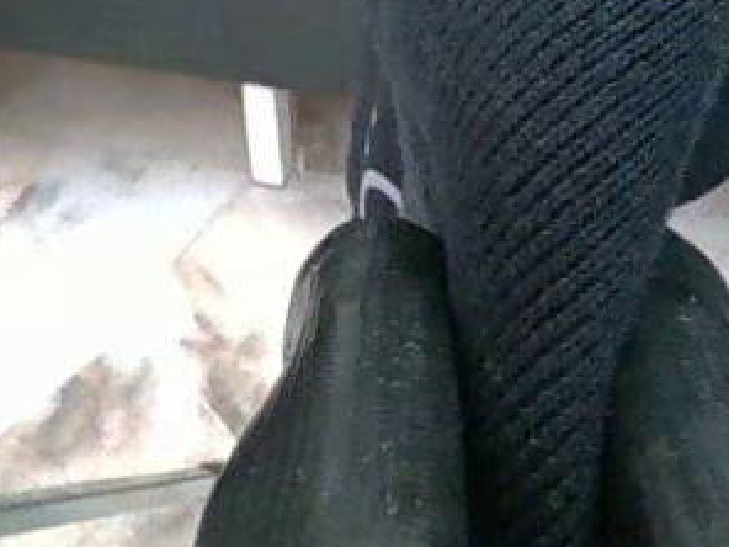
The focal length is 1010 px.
Question: Please report the distance between the lens and the surface at (x=200, y=360). Report lengths in cm. A rough figure will do. Tell me briefly.
Answer: 94 centimeters from the camera.

Question: checking depth order, the surface at (x=582, y=33) or the surface at (x=185, y=213) nearer the camera? Tell me briefly.
Answer: the surface at (x=582, y=33)

Question: Give the 3D distance separating the surface at (x=185, y=213) and the surface at (x=48, y=176). Report lengths in cm. A rough figure will do. Tell me briefly.
Answer: Estimated: 17 centimeters.

Question: Find the distance between the surface at (x=48, y=176) and the camera. Report lengths in cm. A rough figure will do. Tell me briefly.
Answer: Roughly 109 centimeters.

Question: how far apart the surface at (x=582, y=33) and the surface at (x=584, y=518)
Report lengths in cm. A rough figure will do. Tell me briefly.
Answer: Just about 3 centimeters.

Question: Depth comparison between the surface at (x=163, y=326) and the surface at (x=626, y=30): which is farther? Tell me briefly.
Answer: I think the surface at (x=163, y=326).

Question: Distance of the surface at (x=163, y=326) relative to the surface at (x=626, y=30)? Report lengths in cm. A rough figure will do. Tell me briefly.
Answer: It comes to 92 centimeters.

